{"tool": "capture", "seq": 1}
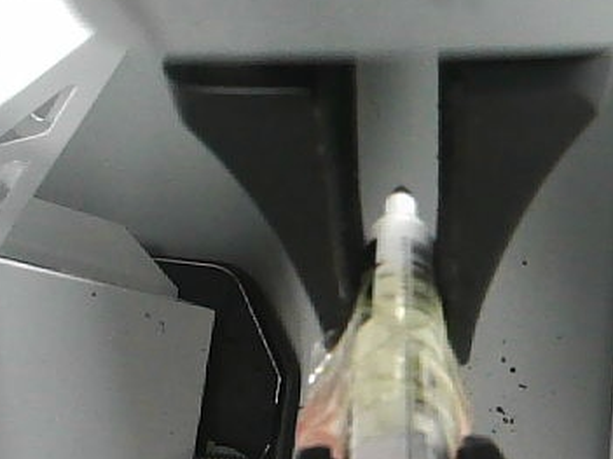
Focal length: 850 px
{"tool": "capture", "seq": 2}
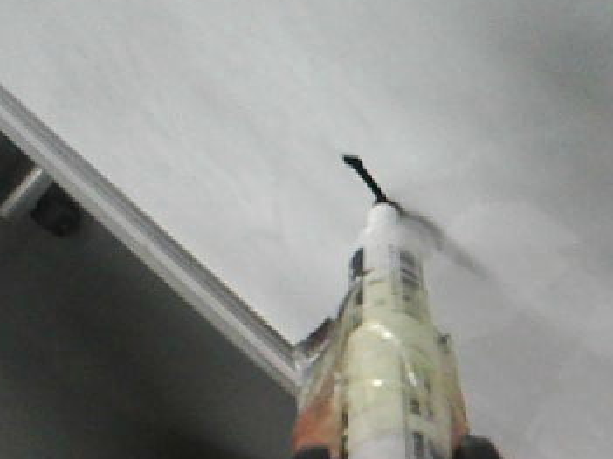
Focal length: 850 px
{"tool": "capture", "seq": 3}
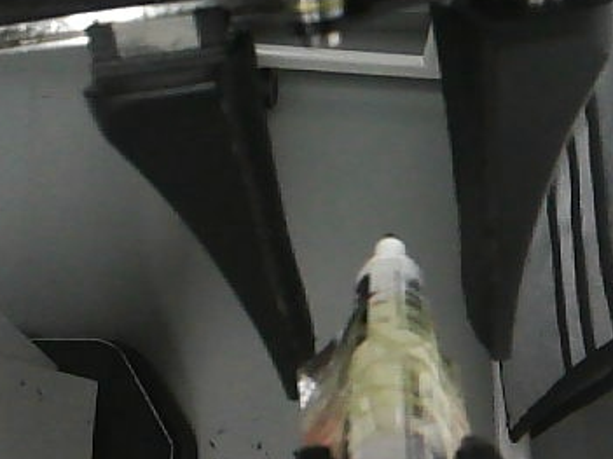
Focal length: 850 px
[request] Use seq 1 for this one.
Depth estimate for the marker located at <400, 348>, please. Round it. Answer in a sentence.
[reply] The marker located at <400, 348> sits 0.13 metres from the camera.
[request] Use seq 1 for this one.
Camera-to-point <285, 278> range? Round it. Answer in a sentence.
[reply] Seen from the camera, point <285, 278> lies at a depth of 1.11 metres.
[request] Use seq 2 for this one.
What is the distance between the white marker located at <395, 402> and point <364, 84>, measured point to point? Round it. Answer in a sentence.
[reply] Measured in 3D, the distance from the white marker located at <395, 402> to point <364, 84> is 0.07 metres.
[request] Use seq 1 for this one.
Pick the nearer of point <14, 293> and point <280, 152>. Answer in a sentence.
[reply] In the depth comparison of point <14, 293> and point <280, 152>, the closer one is point <280, 152>.
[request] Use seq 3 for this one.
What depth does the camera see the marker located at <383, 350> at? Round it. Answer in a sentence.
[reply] The z-distance from the camera to the marker located at <383, 350> is 0.13 metres.
